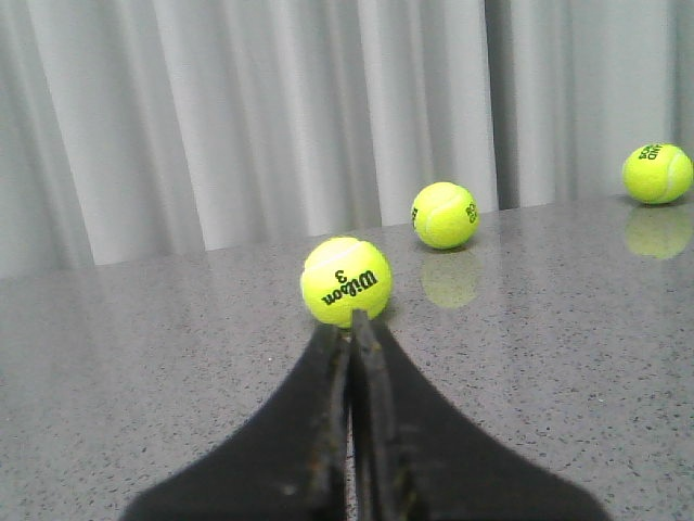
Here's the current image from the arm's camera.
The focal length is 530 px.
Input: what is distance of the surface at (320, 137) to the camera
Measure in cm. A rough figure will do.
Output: Approximately 65 cm.
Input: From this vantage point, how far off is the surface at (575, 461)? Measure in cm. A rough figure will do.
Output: I'd estimate 24 cm.
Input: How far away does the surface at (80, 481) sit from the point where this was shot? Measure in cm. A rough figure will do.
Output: It's roughly 27 cm from the lens.
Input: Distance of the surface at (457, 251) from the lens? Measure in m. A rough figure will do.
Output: It's 0.53 m away.
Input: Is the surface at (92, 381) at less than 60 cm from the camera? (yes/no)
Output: yes
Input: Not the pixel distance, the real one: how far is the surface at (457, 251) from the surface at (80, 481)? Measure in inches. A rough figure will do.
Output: About 15 in apart.
